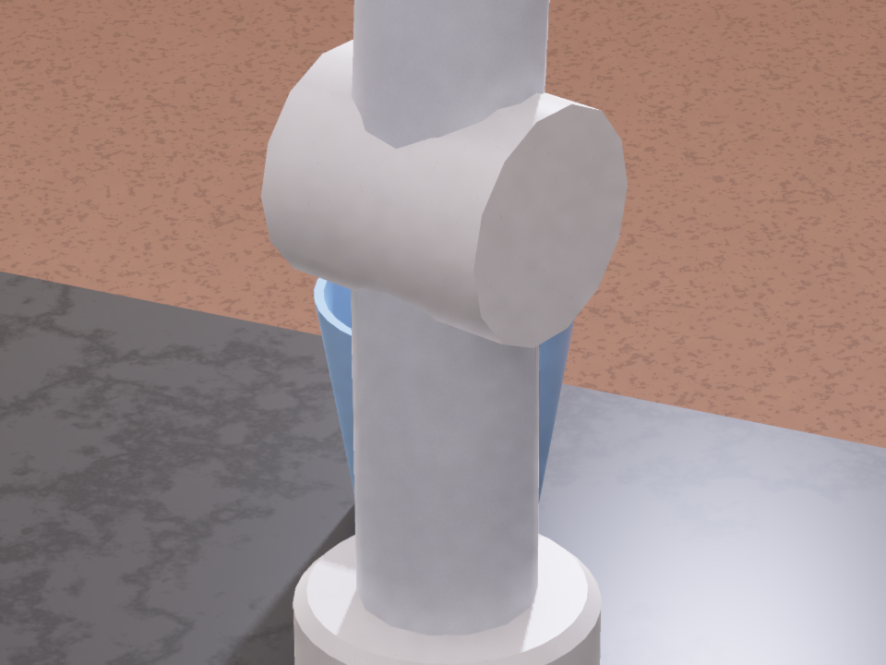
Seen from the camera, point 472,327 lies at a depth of 0.969 m.
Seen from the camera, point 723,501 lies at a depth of 1.164 m.
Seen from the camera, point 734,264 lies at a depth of 3.283 m.
